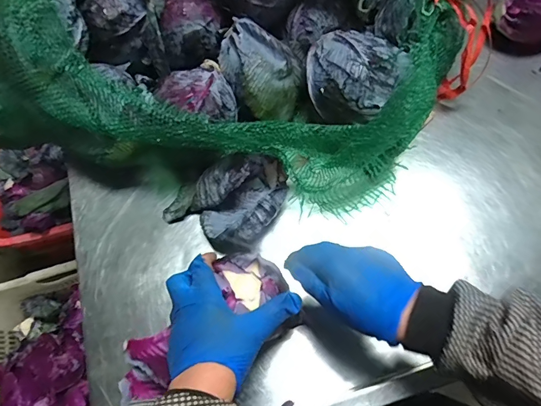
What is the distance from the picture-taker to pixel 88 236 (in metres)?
0.53

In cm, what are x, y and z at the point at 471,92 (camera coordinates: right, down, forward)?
(30.8, -16.9, 59.5)

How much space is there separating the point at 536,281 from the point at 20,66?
0.69 metres

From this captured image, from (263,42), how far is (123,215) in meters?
0.30

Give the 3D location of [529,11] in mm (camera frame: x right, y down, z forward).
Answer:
(375, -277, 564)

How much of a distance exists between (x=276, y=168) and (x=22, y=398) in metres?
0.91

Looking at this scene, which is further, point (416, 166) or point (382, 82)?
point (416, 166)

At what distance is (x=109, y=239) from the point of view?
1.730 feet

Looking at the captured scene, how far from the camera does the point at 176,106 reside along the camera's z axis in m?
0.47

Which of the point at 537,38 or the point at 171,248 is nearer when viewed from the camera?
the point at 171,248

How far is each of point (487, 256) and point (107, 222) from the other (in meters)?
0.51

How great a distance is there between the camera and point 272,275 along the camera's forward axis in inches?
16.02

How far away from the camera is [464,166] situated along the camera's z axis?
55.5 cm

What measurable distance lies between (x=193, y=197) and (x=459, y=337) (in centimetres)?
35.3

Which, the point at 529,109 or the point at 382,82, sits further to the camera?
the point at 529,109

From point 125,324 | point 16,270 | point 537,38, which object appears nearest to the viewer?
point 125,324

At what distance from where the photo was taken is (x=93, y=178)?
576 millimetres

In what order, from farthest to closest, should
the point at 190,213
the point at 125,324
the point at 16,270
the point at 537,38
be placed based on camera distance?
the point at 16,270 > the point at 537,38 > the point at 190,213 > the point at 125,324

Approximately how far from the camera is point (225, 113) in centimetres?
50.6

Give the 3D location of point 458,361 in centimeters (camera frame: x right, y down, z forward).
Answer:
(14.1, 11.9, 29.2)

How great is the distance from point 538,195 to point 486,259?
0.12m

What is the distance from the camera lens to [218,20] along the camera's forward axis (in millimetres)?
573

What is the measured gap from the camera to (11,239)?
1055 mm
